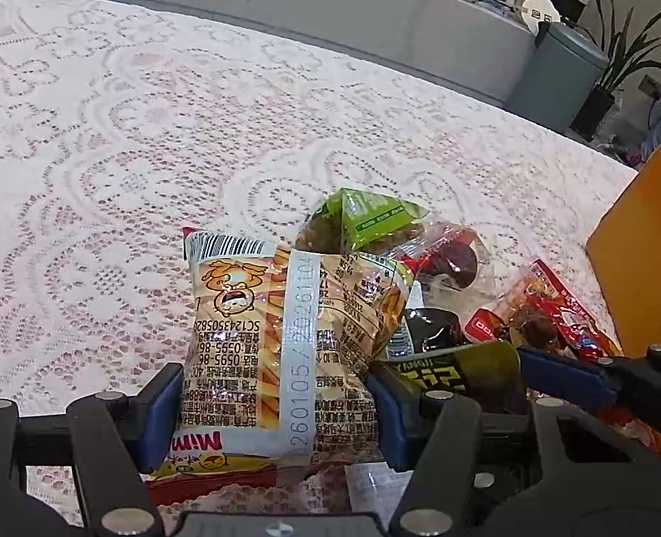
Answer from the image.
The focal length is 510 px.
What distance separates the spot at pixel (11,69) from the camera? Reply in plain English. Maybe 0.305 meters.
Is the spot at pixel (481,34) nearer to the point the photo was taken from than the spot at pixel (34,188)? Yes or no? no
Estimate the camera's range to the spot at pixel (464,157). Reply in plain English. It's 0.431 meters away.
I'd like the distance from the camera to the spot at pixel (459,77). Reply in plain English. About 1.715 meters.
